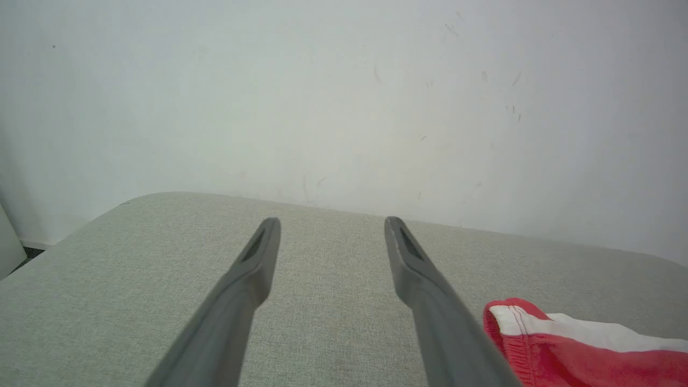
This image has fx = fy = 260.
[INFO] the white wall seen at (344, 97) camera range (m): 0.524
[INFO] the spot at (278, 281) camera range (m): 0.279
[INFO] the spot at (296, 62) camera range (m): 0.500
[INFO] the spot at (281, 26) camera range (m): 0.476
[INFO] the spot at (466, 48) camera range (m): 0.478
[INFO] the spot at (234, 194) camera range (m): 0.625
